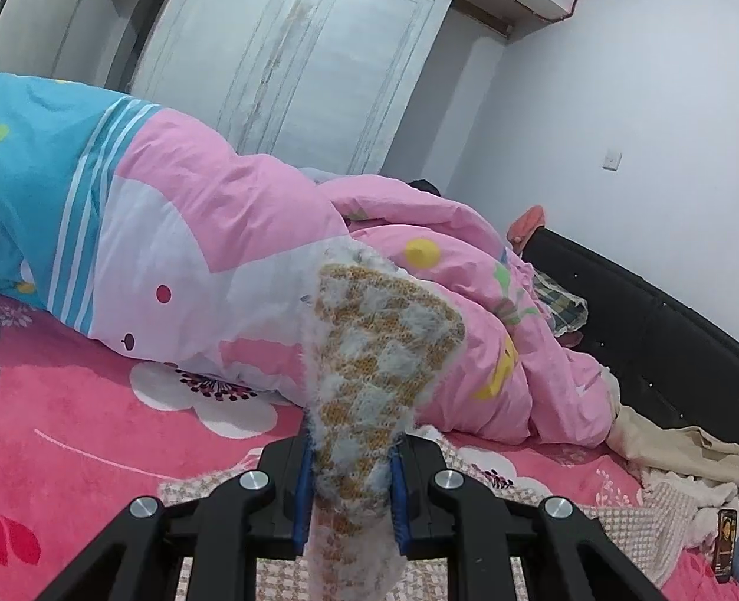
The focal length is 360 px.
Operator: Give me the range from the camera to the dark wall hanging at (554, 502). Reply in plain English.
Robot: I can't see the dark wall hanging here.
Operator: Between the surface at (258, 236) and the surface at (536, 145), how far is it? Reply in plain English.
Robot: Best guess: 202 cm.
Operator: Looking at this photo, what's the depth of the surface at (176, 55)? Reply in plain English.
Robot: I'd say 158 cm.
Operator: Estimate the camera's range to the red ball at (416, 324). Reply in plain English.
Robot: There isn't a red ball in this view.
